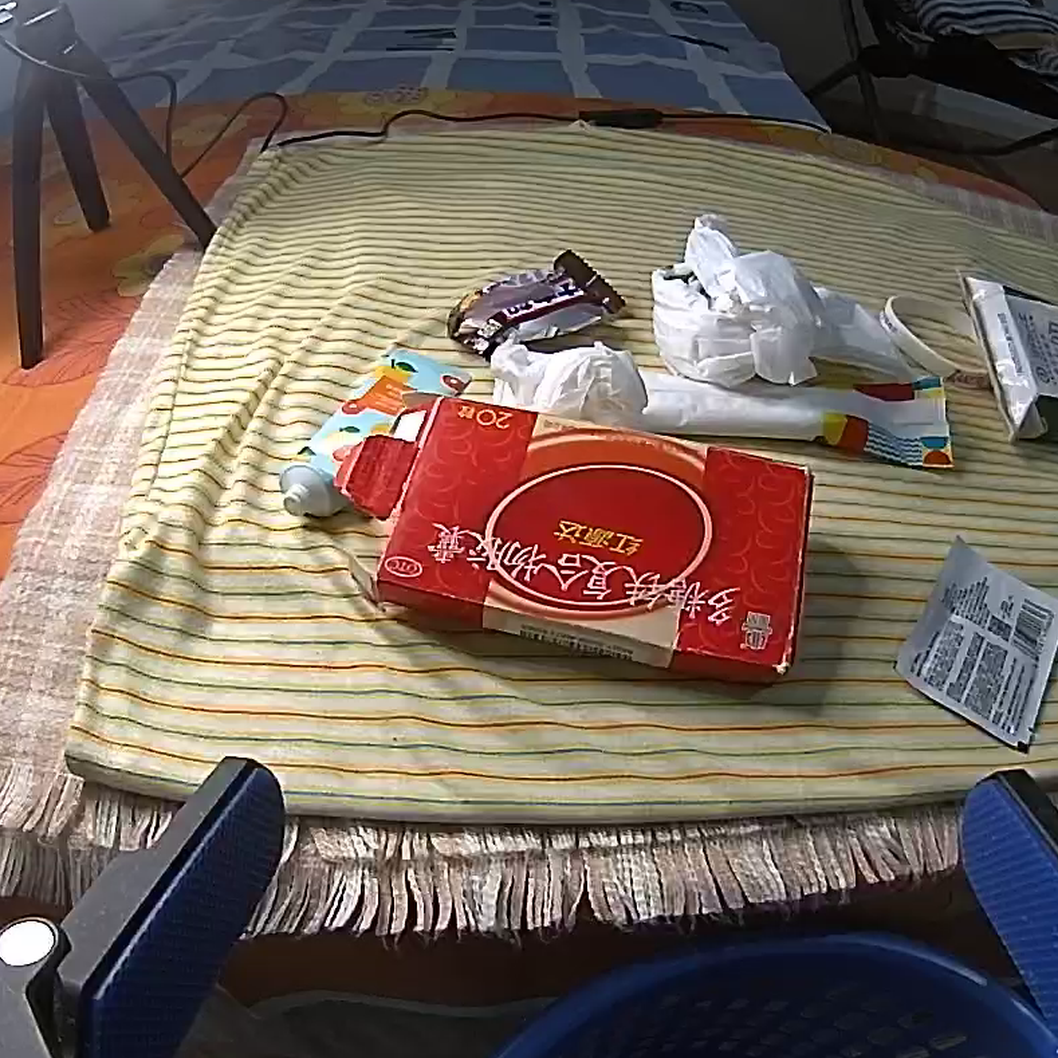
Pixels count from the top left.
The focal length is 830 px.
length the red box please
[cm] 14.2 cm
